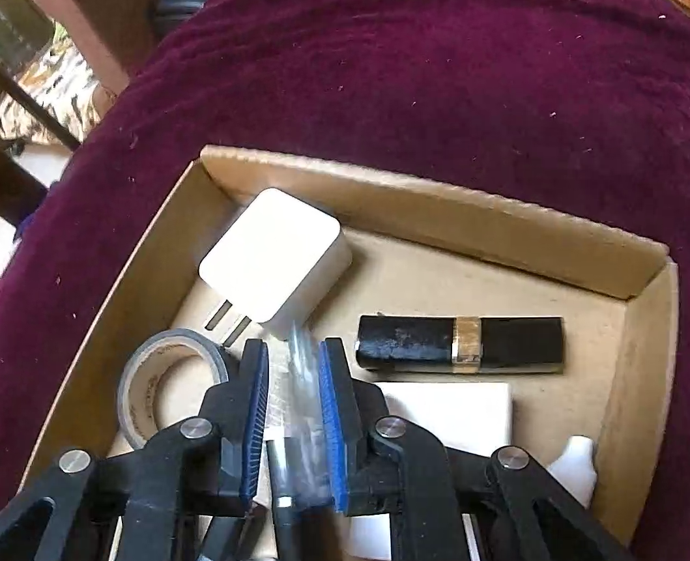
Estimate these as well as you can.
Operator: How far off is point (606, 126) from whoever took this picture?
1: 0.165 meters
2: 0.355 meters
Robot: 1: 0.165 meters
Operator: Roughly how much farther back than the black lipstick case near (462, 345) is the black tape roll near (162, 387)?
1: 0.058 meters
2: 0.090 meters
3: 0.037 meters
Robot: 3: 0.037 meters
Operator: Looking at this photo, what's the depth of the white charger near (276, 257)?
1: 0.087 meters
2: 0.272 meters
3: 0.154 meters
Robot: 3: 0.154 meters
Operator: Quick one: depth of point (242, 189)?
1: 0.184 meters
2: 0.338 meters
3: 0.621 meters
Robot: 1: 0.184 meters
